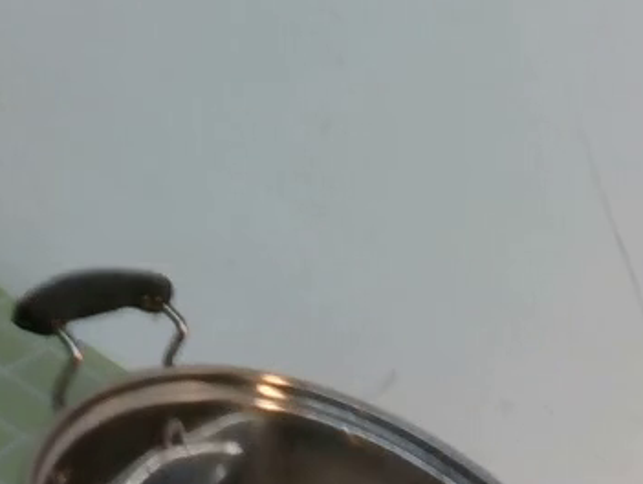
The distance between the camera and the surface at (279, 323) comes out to 64.1 cm.
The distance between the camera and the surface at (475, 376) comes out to 59.6 cm.
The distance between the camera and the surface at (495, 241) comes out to 56.9 cm.
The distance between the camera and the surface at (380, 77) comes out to 57.0 cm.
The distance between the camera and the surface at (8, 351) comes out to 62.5 cm.
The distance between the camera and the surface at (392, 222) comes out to 59.1 cm.
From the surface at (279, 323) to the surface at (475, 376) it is 11.8 cm.
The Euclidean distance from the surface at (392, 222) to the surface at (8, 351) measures 22.5 cm.
